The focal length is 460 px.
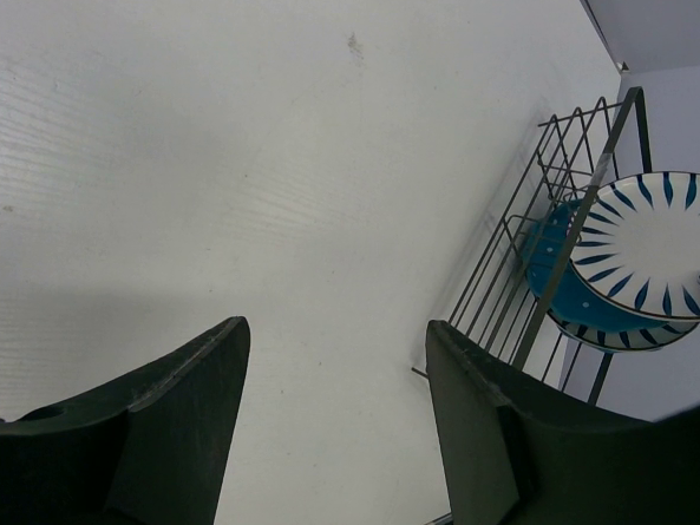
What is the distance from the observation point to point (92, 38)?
225 millimetres

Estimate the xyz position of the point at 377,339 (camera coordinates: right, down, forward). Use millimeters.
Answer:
(24, 69, 412)

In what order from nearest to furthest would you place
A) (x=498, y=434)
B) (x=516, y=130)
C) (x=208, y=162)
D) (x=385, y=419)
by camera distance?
(x=498, y=434), (x=208, y=162), (x=385, y=419), (x=516, y=130)

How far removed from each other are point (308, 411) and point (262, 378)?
2.35 inches

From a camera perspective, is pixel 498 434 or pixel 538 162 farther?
pixel 538 162

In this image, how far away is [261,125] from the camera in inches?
11.75

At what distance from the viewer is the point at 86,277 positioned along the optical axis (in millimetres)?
237

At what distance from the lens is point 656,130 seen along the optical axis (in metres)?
0.812

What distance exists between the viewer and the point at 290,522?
36.5 cm

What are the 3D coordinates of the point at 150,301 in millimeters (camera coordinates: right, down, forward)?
(-113, 22, 262)

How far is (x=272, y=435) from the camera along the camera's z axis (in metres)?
0.340

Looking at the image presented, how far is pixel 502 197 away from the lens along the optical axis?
21.27 inches

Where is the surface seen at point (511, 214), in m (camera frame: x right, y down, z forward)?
(0.197, -0.059, 0.561)

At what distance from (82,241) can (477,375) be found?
21.6 cm

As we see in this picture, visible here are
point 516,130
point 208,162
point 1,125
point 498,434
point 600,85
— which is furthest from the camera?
point 600,85

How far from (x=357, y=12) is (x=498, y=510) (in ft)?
1.150

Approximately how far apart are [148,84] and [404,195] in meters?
0.230

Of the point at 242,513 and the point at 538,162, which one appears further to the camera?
the point at 538,162

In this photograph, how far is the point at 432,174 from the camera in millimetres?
436

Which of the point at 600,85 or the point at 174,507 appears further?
the point at 600,85

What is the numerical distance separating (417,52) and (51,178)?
0.301 metres

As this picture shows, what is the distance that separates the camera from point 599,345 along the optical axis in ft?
1.755

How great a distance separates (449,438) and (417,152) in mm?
334
